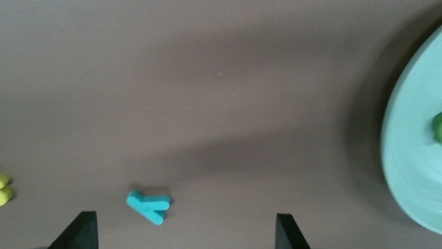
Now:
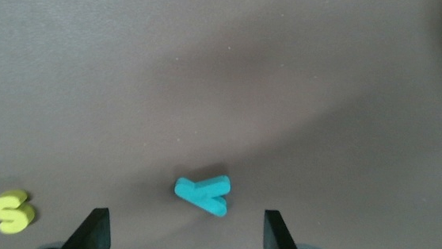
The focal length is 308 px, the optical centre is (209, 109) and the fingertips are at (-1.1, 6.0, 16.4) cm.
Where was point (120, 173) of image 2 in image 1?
[86, 178]
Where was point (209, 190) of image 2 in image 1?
[152, 204]
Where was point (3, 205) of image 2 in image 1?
out of view
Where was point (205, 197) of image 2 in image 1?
[148, 209]
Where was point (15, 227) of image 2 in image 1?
out of view
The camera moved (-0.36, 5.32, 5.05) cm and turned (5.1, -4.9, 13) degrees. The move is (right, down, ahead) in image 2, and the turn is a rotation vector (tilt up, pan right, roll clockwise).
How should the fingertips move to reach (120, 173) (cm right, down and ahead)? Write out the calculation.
Match in image 1: (86, 178)
Lens distortion: small
Without the rotation = (86, 178) rotated by (-5.1, 4.9, -13) degrees = (134, 228)
Disparity in y = 228 - 173 = 55 px
Pixels from centre = 228 - 109 = 119 px
Depth = (focal length * move down - pixels from centre * move ahead) / disparity = (308 * 5.32 - 119 * 5.05) / 55 = (1638.56 - 600.95) / 55 = 1037.61 / 55 = 18.9 cm
Right of the camera = (x - centre x) * depth / focal length = (120 - 209) * 18.9 / 308 = -5.5 cm
Down from the camera = (y - centre y) * depth / focal length = (173 - 109) * 18.9 / 308 = 3.9 cm
Offset = (right, down, depth) - fingertips = (-5.5, 3.9, 18.9) - (-1.1, 6.0, 16.4) = (-4.4, -2.1, 2.5) cm
Between the fingers? no
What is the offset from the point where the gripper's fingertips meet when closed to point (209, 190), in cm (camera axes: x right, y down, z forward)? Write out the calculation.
Match in image 1: (152, 204)
Lens distortion: small
Without the rotation = (152, 204) rotated by (-5.1, 4.9, -13) degrees = (204, 242)
Disparity in y = 242 - 190 = 52 px
Pixels from centre = 242 - 109 = 133 px
Depth = (focal length * move down - pixels from centre * move ahead) / disparity = (308 * 5.32 - 133 * 5.05) / 52 = (1638.56 - 671.65) / 52 = 966.91 / 52 = 18.6 cm
Right of the camera = (x - centre x) * depth / focal length = (209 - 209) * 18.6 / 308 = 0.0 cm
Down from the camera = (y - centre y) * depth / focal length = (190 - 109) * 18.6 / 308 = 4.9 cm
Offset = (right, down, depth) - fingertips = (0.0, 4.9, 18.6) - (-1.1, 6.0, 16.4) = (1.1, -1.1, 2.2) cm
Between the fingers? no
